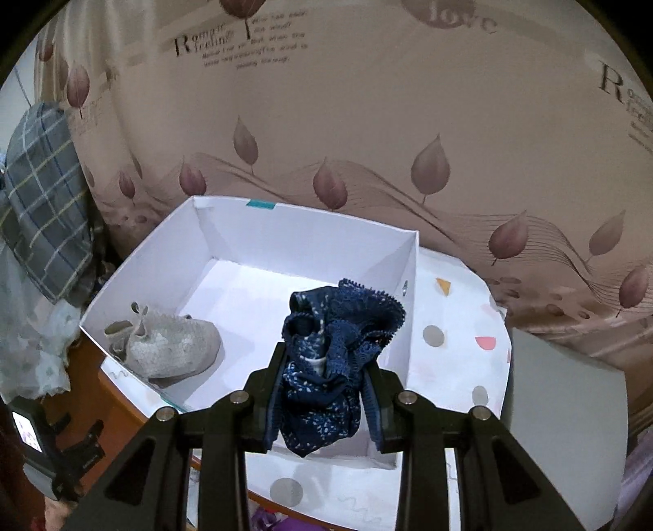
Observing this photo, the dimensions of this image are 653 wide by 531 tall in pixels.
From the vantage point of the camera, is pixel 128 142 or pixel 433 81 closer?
pixel 433 81

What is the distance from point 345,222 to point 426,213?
15.8 centimetres

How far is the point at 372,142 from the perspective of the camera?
0.962ft

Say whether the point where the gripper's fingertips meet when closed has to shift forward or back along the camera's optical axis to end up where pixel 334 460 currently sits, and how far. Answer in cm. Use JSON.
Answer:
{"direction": "forward", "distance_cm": 6.7}

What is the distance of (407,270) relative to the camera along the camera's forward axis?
26.8 centimetres

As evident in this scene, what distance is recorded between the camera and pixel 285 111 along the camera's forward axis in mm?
297

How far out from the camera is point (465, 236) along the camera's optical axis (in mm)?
341

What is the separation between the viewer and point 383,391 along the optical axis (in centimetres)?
8.3

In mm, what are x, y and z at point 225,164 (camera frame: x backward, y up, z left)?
(-411, 220, 181)

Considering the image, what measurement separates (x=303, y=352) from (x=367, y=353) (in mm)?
27

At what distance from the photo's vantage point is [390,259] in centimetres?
28.8

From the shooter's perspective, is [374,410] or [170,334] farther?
[170,334]

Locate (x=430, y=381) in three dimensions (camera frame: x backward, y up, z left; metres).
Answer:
(-0.252, -0.113, -0.124)

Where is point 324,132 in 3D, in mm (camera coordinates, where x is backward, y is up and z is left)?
(-307, 209, -4)

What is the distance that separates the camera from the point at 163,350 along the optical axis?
0.634ft

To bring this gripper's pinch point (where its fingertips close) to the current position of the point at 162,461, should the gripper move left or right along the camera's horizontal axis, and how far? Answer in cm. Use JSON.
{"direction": "left", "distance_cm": 4.5}

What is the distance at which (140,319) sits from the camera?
0.179 m

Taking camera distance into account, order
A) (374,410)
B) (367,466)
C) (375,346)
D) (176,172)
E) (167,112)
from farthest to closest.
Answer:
(176,172)
(167,112)
(367,466)
(375,346)
(374,410)

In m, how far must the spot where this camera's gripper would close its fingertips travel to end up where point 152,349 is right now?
0.166

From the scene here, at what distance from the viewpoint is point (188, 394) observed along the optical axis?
0.232m

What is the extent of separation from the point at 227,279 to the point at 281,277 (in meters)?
0.080

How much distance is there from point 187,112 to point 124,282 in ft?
1.053

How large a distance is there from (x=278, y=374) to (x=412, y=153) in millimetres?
308

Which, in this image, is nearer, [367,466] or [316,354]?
[316,354]

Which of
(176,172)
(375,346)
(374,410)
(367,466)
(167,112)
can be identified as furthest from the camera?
(176,172)

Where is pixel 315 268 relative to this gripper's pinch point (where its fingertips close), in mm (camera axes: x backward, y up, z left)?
(-204, 54, 10)

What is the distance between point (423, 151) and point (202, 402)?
0.397m
